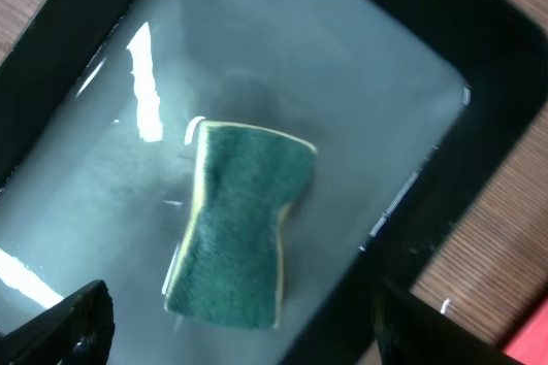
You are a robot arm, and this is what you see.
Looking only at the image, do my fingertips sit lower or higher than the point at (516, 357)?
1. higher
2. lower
1.
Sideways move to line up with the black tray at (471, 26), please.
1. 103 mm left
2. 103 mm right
2.
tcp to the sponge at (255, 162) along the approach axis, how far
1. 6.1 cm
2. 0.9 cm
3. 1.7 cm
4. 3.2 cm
1.
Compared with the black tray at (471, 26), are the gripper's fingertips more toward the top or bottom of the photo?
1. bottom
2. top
1.
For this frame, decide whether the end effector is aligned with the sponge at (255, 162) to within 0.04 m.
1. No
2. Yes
2.
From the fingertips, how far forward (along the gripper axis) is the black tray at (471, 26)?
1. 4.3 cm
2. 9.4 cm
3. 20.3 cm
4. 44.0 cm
2.
